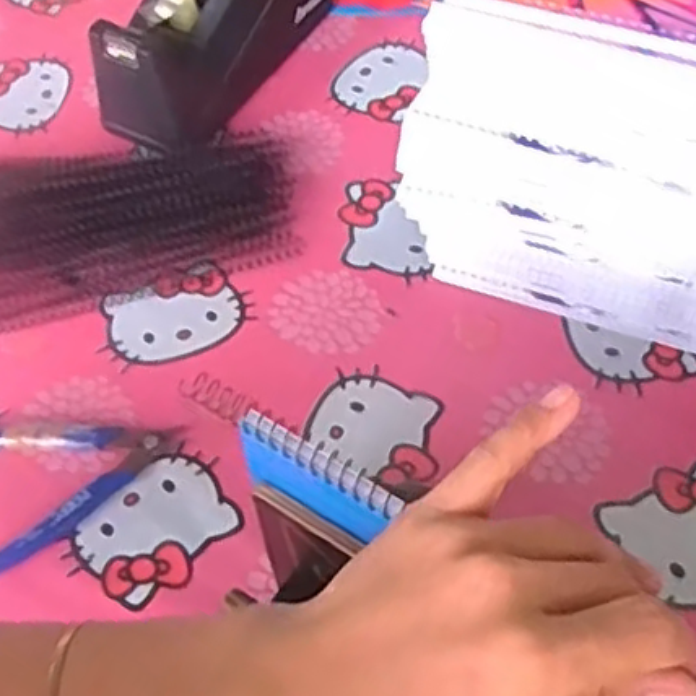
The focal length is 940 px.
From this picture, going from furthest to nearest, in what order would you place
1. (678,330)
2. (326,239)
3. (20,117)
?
(20,117)
(326,239)
(678,330)

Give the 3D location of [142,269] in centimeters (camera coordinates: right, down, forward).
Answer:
(-13.2, -5.1, 59.8)

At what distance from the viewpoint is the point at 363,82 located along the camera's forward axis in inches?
27.75

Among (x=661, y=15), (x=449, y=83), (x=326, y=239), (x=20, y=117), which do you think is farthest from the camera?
(x=20, y=117)

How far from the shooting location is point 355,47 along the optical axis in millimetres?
730

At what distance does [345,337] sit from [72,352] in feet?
0.544

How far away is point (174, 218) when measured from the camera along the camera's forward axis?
609 millimetres

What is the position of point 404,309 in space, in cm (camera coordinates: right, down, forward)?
(3.4, -2.4, 57.8)

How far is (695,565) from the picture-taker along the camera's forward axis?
1.555ft

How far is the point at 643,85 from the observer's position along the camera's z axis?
444 mm

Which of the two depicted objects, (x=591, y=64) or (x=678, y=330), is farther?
(x=678, y=330)

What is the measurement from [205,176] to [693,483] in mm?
350

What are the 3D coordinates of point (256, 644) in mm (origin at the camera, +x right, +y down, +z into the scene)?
(-29, 92, 296)

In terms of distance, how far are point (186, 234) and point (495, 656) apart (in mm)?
405

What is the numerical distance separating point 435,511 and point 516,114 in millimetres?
255

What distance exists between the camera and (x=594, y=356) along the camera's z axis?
0.547m

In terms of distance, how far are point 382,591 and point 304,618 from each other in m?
0.030

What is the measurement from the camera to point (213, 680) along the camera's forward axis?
0.953 ft

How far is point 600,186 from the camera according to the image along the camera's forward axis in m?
0.489

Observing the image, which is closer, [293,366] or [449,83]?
[449,83]

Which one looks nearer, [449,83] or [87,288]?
[449,83]

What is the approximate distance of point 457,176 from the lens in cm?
51.7

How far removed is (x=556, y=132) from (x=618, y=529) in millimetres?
204
